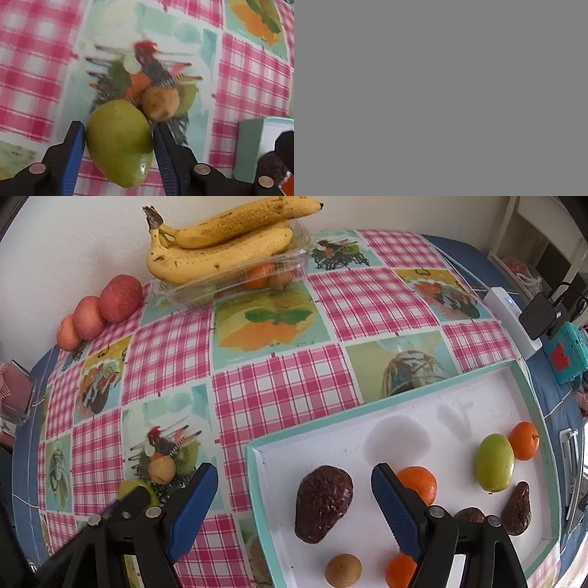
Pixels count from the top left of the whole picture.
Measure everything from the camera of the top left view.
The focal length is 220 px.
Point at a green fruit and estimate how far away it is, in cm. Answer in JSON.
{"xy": [120, 143], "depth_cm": 10.6}
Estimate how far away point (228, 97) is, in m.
0.177
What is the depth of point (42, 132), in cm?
13.1
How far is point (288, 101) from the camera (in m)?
0.200
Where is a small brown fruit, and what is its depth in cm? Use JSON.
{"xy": [160, 102], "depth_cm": 13.7}
